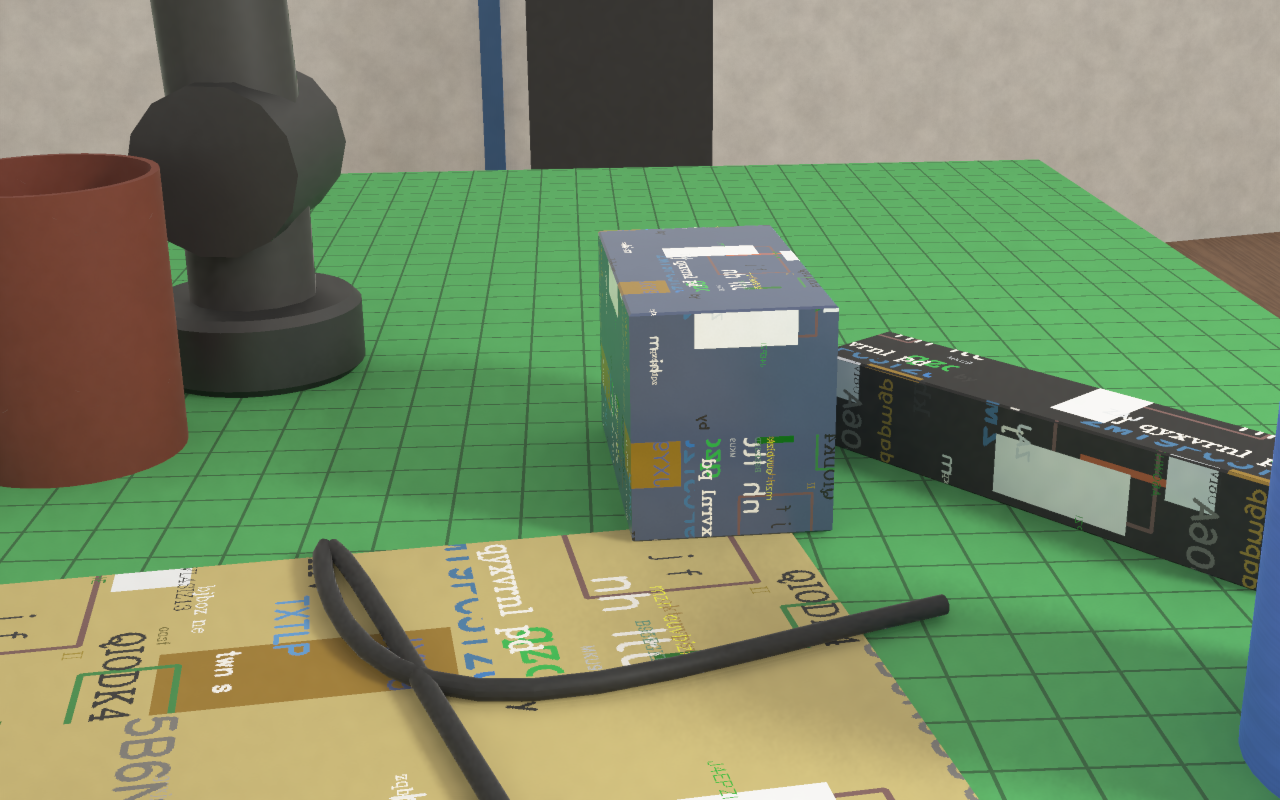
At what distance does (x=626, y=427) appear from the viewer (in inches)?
22.10

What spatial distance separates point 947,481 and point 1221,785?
0.683 feet

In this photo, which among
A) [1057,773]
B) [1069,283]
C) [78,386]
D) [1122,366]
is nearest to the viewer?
[1057,773]

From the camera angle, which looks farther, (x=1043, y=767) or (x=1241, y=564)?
(x=1241, y=564)

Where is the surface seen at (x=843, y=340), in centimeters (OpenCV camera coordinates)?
(9.9, -2.9, 78.7)

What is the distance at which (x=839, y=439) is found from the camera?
647 mm

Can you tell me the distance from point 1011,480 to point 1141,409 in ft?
0.170

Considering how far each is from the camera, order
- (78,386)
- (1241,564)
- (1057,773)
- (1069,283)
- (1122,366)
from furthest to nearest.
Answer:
(1069,283)
(1122,366)
(78,386)
(1241,564)
(1057,773)

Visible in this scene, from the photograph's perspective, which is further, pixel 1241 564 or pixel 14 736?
pixel 1241 564

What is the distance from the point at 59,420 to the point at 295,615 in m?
0.160

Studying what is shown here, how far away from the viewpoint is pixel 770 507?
1.840 ft

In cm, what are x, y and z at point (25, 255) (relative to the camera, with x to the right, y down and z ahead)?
(-22.3, -5.2, 58.7)

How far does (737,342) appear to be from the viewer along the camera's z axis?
540mm

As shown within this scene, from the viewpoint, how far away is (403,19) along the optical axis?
10.006 ft

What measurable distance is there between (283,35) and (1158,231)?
3.292 m

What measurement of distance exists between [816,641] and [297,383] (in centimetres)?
32.0

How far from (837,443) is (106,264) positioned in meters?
0.289

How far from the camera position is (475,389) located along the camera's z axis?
0.723 meters

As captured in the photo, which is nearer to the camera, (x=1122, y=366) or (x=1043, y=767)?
(x=1043, y=767)

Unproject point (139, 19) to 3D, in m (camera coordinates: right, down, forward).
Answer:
(-0.899, -0.684, 2.911)

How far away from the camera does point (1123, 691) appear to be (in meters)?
0.461

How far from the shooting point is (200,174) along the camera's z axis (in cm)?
68.8

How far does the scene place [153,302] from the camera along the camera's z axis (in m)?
0.625
